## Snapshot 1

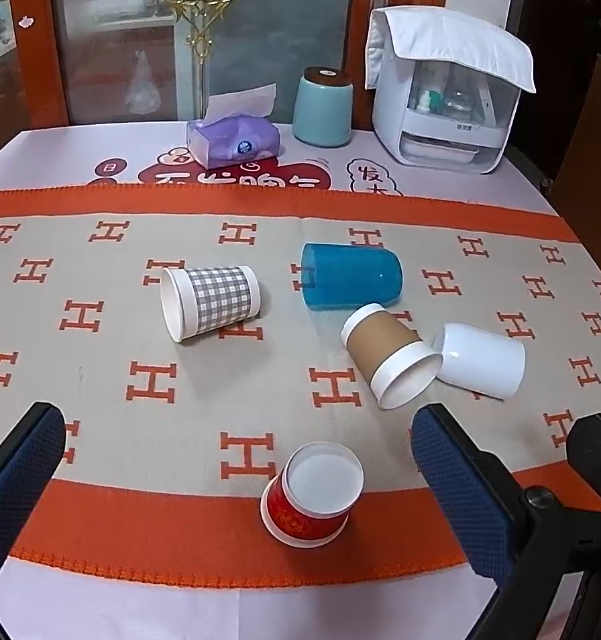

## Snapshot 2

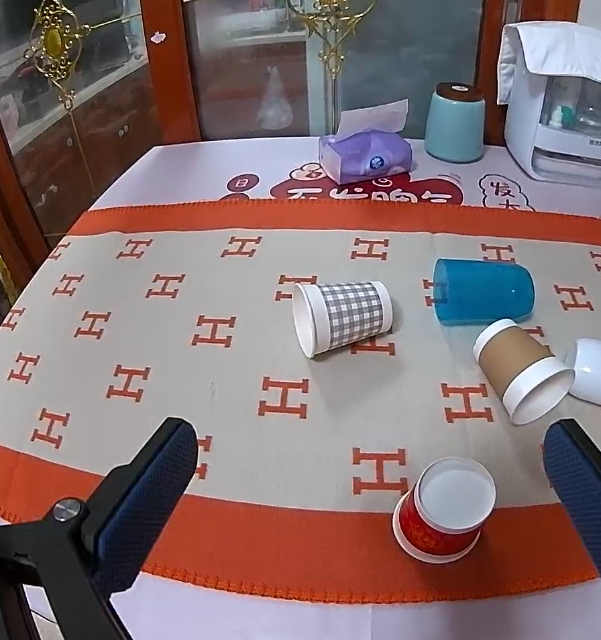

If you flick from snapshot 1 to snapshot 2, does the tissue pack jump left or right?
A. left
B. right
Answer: B. right
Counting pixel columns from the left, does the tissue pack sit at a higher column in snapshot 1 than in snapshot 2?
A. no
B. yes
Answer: A. no
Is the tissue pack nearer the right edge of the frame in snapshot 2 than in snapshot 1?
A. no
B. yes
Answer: B. yes
